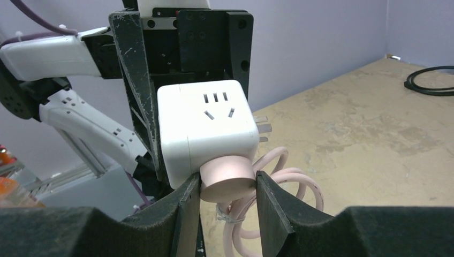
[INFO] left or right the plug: left
